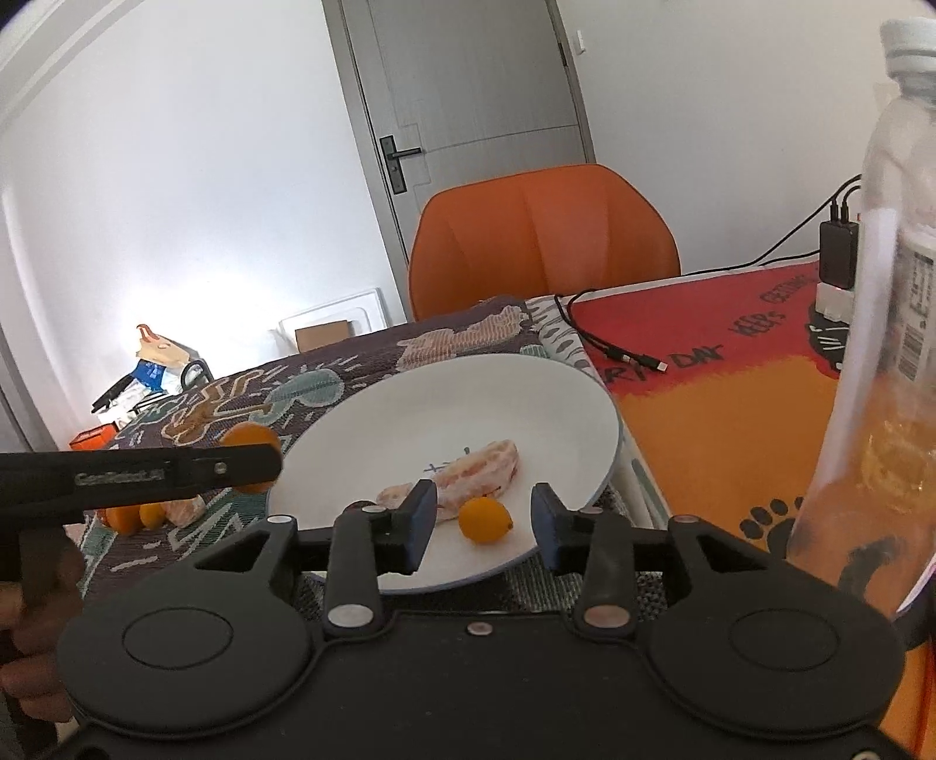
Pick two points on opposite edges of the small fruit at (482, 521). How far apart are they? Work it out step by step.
True size ≈ 2.5 cm
Edge pixels: (466, 538), (501, 503)
Size in the image = √((501 - 466)² + (538 - 503)²) = 49 px
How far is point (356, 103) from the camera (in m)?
1.387
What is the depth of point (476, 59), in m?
1.348
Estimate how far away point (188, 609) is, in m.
0.049
